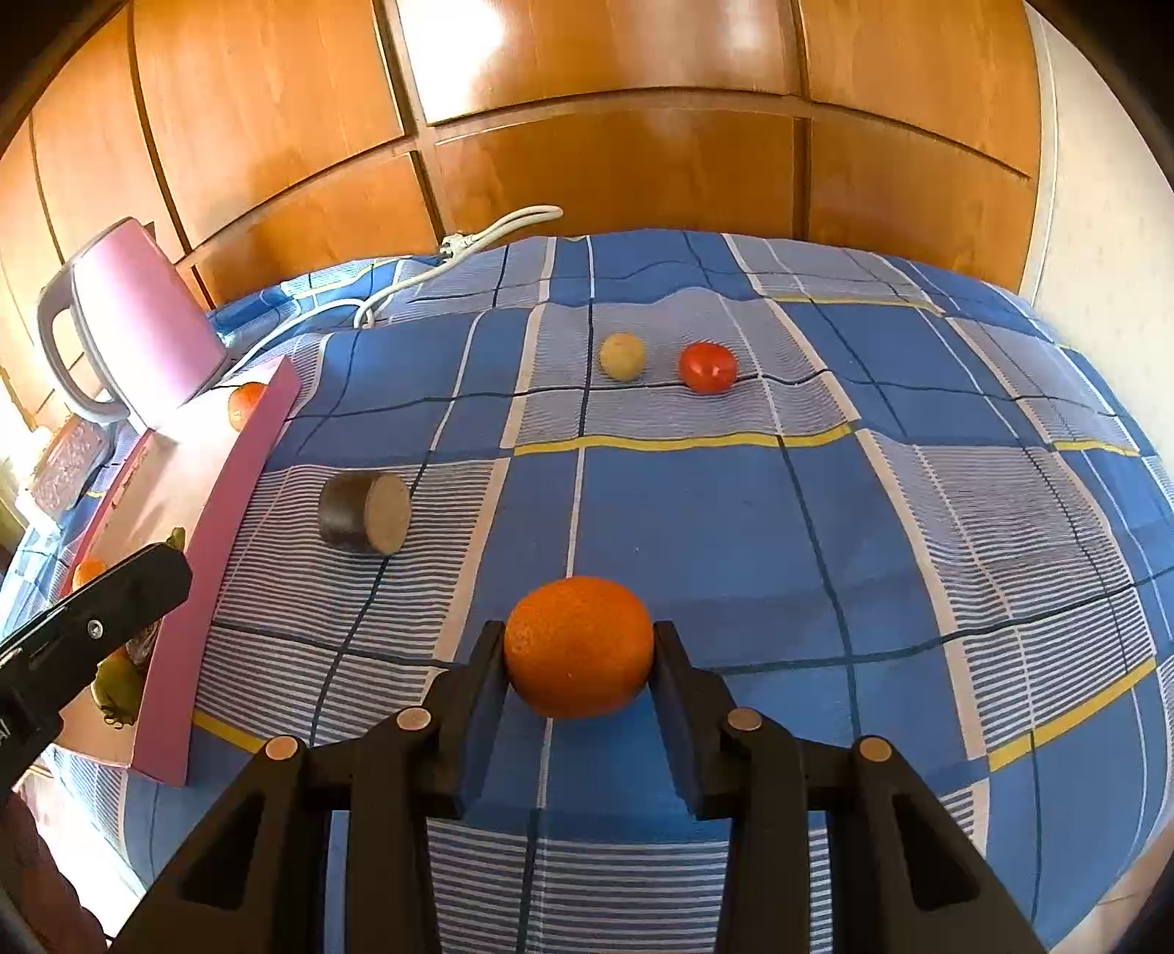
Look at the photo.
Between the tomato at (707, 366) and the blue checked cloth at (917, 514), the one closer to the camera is the blue checked cloth.
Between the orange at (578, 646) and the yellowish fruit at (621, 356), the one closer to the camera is the orange.
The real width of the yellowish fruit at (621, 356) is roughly 2.6cm.
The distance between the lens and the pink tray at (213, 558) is 17.2cm.
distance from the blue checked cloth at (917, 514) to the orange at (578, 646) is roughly 14.9cm
